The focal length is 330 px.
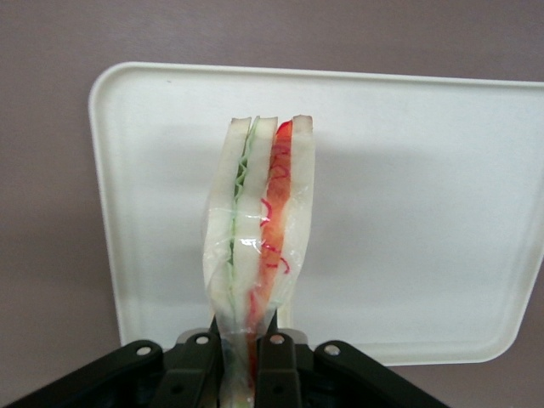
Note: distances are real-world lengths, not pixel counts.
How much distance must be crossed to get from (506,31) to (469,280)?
0.21m

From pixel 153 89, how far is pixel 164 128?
0.03 metres

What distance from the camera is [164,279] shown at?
0.29 m

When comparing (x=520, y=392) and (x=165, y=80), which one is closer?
(x=165, y=80)

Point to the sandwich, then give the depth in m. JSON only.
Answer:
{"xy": [259, 234], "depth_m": 0.131}

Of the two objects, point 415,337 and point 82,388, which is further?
point 415,337

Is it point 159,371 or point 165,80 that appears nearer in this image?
point 159,371

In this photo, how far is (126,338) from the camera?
0.30 m

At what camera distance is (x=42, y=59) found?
0.748 ft

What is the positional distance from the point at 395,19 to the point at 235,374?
0.25m

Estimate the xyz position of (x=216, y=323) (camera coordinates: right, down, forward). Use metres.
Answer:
(-0.023, 0.045, 0.129)

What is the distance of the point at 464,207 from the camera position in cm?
28.8

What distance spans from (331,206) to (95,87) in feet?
0.65

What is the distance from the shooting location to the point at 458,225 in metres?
0.29

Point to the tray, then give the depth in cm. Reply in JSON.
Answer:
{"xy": [408, 212], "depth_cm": 28.5}

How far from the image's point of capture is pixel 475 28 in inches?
9.51

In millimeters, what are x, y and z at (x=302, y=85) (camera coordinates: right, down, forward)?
(21, -92, 245)

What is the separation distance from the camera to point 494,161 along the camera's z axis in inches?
10.86

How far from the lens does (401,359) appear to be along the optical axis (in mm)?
339
